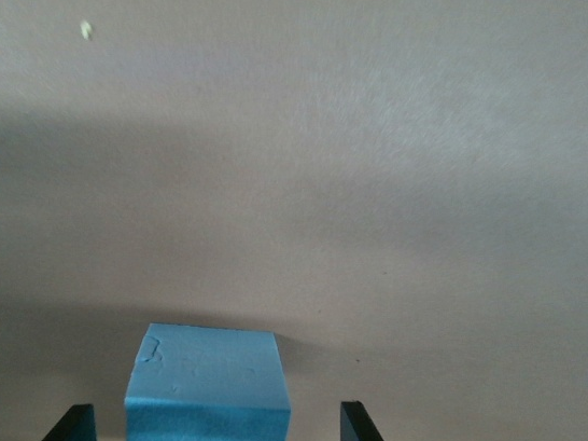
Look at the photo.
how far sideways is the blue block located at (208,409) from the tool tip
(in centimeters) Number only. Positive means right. -0.2
